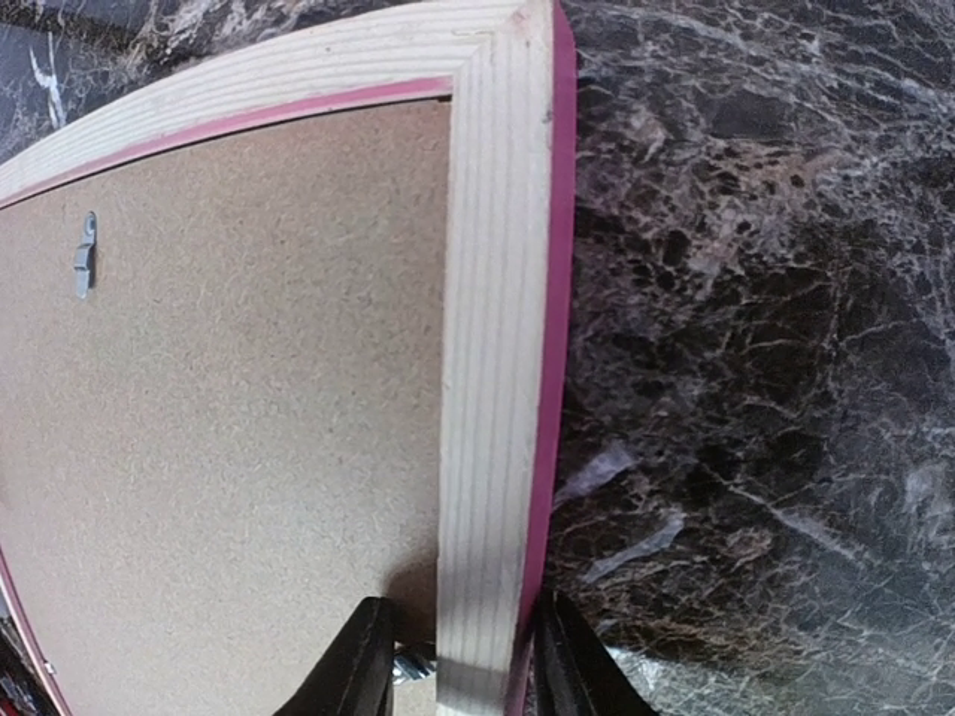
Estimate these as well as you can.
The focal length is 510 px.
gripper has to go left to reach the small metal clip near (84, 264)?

Yep.

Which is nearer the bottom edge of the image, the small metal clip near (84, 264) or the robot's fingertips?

The robot's fingertips.

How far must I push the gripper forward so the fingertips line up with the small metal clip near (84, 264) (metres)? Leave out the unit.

0.053

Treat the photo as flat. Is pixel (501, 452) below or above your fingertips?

Above.

